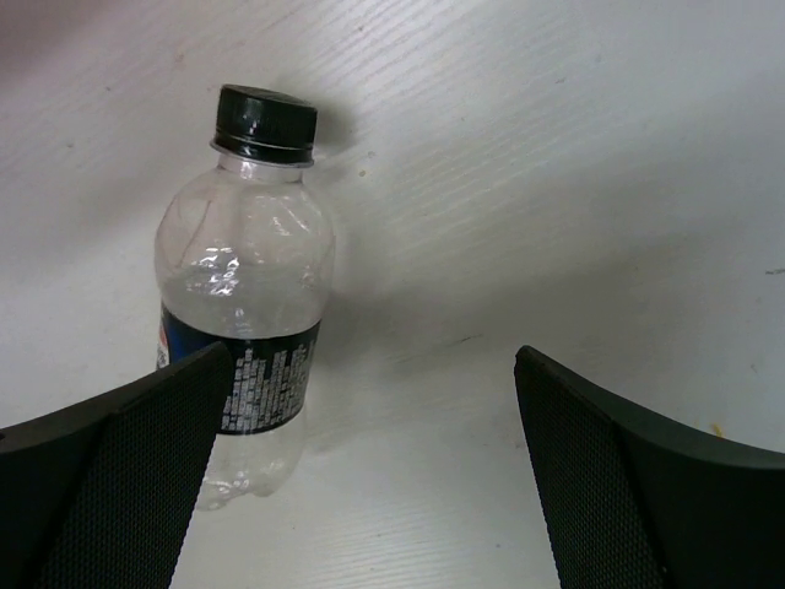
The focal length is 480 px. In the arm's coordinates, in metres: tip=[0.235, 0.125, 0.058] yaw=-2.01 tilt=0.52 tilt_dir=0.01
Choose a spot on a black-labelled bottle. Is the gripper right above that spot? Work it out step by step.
Black-labelled bottle: pixel (243, 239)
Where the gripper would land: (406, 294)
Error right in the image ≈ -0.042 m
Error up in the image ≈ 0.032 m
Image right, in the arm's axes = (cos(yaw), sin(yaw)) = (cos(-2.01), sin(-2.01)) = (-0.425, -0.905)
Image up, in the arm's axes = (-sin(yaw), cos(yaw)) = (0.905, -0.425)
Move = error right × image right + error up × image up = -0.042 × (-0.425, -0.905) + 0.032 × (0.905, -0.425) = (0.047, 0.024) m
New position = tip + move = (0.235, 0.125) + (0.047, 0.024) = (0.282, 0.149) m
Length of the move = √(0.047² + 0.024²) = 0.053 m
Lined up (within 0.02 m)? 0.053 ≥ 0.02, so no
